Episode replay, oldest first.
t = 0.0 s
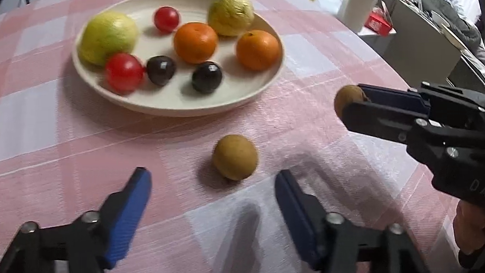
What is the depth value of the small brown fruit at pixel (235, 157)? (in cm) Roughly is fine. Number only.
13
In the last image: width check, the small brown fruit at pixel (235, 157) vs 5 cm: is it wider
no
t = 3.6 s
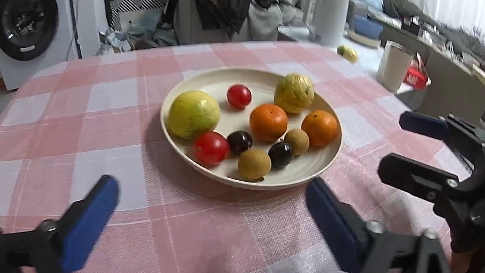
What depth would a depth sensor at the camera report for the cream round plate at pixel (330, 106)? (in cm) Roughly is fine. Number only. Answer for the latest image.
25
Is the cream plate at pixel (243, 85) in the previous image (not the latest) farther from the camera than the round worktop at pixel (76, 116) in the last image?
no
